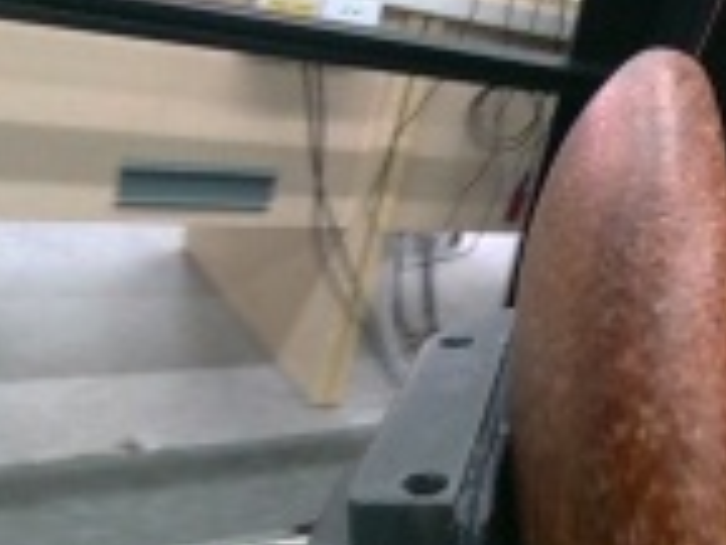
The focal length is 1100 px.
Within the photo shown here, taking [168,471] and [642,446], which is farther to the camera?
[168,471]

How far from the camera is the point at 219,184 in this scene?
5.204ft

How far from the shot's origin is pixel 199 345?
1.937 metres

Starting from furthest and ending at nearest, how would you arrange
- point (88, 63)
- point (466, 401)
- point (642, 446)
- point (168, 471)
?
point (168, 471) > point (88, 63) > point (466, 401) > point (642, 446)

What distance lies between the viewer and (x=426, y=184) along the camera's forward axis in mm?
1724

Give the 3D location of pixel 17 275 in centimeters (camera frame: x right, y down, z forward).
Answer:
(-55.5, 0.9, 201.1)

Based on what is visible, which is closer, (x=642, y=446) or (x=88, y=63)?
(x=642, y=446)

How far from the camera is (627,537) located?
0.069 m

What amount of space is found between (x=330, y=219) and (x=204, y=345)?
15.49 inches

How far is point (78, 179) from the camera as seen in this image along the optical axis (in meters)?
1.509

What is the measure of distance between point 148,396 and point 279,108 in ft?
1.667

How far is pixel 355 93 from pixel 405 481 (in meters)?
1.524

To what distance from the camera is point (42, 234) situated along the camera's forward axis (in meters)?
2.161

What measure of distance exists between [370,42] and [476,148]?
558 mm

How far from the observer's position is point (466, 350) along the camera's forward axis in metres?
0.113

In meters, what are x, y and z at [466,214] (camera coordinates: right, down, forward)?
(0.171, -0.093, 1.791)

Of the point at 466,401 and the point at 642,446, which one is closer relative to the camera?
the point at 642,446

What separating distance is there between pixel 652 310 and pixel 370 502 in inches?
0.96

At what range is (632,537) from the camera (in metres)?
0.069

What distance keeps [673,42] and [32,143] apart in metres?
0.797

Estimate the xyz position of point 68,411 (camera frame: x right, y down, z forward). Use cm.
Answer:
(-40.7, 20.2, 169.9)

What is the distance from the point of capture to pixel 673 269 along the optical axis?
7.5 cm

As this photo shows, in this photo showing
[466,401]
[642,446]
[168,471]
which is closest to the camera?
[642,446]
